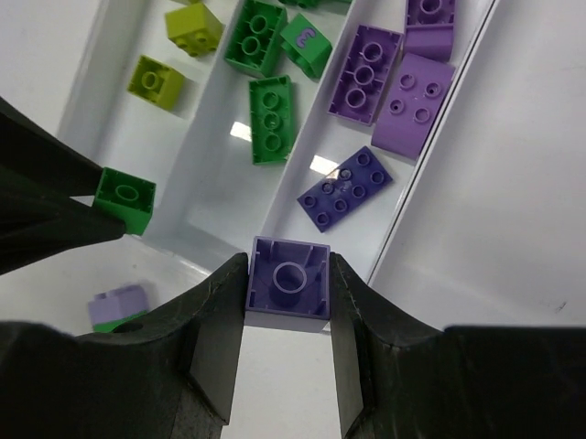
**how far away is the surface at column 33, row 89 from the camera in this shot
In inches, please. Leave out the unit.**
13.4

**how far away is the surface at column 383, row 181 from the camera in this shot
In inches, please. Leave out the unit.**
9.8

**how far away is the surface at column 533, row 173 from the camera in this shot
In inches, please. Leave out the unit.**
9.5

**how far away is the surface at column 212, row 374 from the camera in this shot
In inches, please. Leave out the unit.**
3.6

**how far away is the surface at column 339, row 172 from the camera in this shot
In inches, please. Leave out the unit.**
10.0

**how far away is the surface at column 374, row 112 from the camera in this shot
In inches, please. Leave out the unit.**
9.4

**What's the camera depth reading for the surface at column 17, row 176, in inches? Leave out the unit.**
6.3

